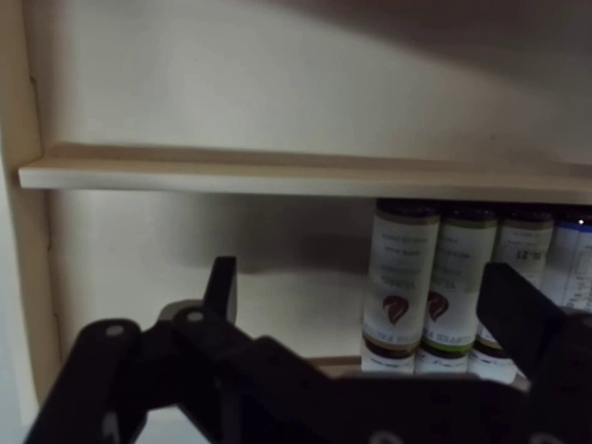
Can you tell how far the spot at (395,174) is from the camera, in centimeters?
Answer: 17 cm or so.
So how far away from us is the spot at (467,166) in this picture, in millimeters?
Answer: Roughly 186 mm from the viewpoint.
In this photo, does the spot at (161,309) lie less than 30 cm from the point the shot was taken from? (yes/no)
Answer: Yes.
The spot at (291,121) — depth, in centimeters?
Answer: I'd say 17 cm.
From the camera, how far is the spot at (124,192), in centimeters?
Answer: Maybe 16 cm.
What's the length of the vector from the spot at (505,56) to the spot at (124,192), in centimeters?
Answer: About 15 cm, straight-line.
